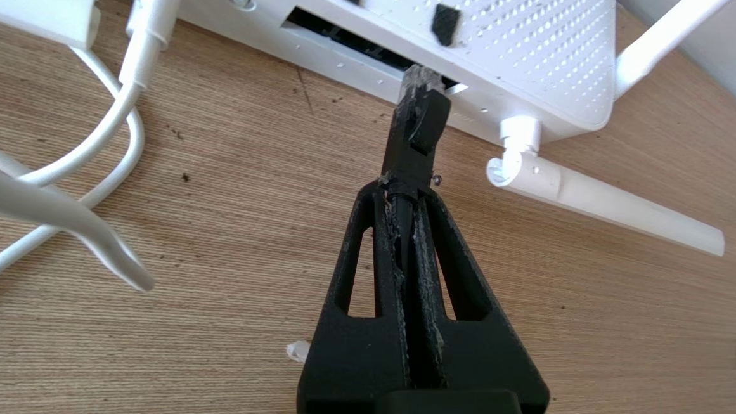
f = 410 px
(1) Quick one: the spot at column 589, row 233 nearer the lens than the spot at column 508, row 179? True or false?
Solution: False
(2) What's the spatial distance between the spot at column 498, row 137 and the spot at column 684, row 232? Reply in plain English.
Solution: About 11.3 cm, straight-line.
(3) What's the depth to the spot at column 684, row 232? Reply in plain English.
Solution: The depth is 19.9 cm.
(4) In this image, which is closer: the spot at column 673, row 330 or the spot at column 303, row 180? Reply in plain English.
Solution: the spot at column 303, row 180
